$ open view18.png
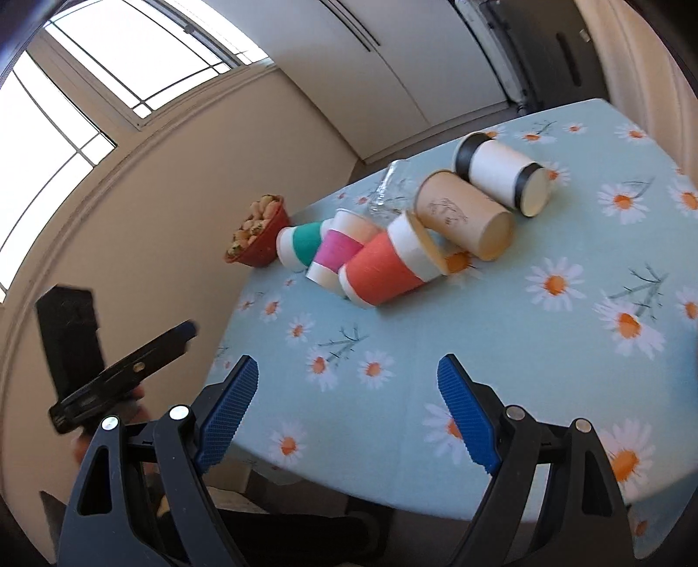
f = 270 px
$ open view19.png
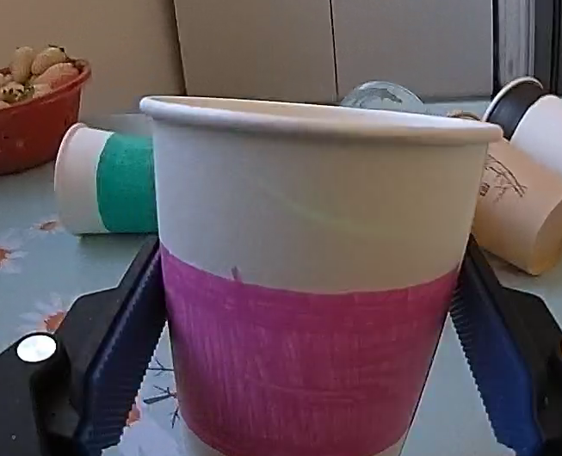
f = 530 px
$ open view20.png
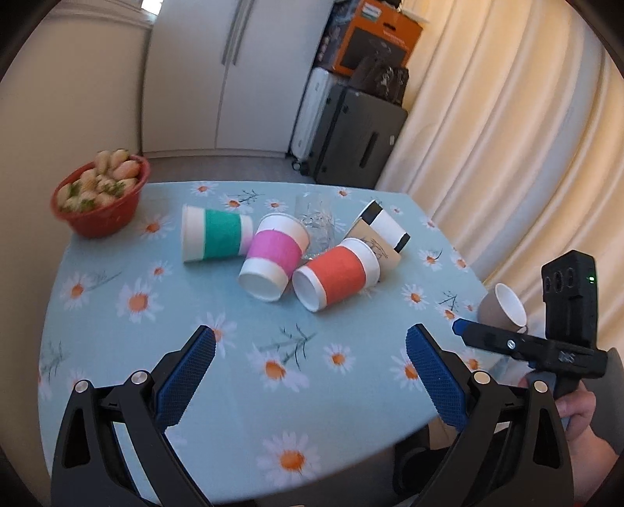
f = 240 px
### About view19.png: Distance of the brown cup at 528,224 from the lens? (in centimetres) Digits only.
23.8

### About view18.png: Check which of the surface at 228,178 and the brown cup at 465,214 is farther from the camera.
surface at 228,178

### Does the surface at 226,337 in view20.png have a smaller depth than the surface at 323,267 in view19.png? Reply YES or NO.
NO.

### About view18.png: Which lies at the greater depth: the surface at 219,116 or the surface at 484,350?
surface at 219,116

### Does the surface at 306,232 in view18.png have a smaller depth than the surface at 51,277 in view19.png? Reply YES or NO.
NO.

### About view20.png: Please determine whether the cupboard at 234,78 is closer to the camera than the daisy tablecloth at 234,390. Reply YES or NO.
NO.

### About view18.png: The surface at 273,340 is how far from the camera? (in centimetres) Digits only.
38.0

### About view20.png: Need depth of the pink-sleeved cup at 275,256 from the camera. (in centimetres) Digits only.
26.7

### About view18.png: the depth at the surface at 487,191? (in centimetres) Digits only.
22.4

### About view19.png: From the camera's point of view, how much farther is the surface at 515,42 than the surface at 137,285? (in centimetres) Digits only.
122.4

